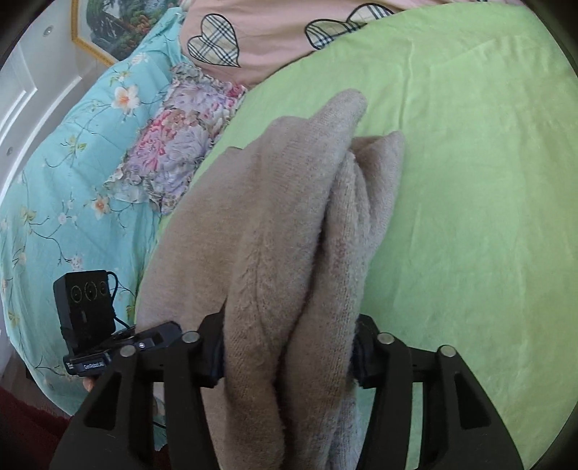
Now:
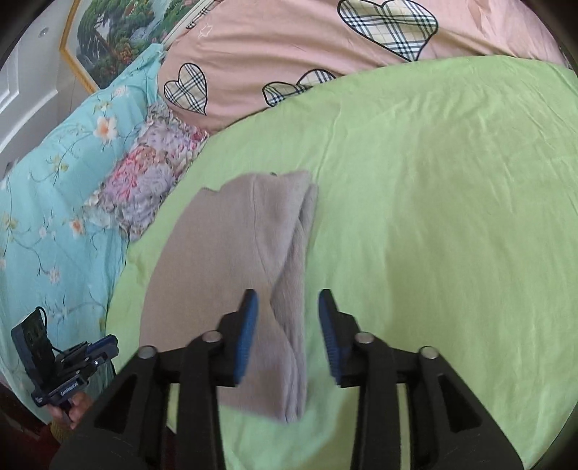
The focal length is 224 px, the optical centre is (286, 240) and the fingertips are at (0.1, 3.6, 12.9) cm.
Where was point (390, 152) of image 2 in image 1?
[496, 100]
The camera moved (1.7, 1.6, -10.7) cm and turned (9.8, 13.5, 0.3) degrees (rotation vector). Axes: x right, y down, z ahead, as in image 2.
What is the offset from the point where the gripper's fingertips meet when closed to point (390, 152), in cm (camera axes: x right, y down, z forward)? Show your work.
Same point in image 1: (496, 100)
Lens distortion: too large to triangulate
Depth by eye ≈ 27.4 cm
Right of the camera ≈ 14.6 cm
Down from the camera ≈ -12.5 cm
From the fingertips = (right, down, depth) - fingertips = (14.6, -12.5, 27.4) - (0.1, 3.6, 12.9) = (14.5, -16.1, 14.5) cm
Between the fingers? no
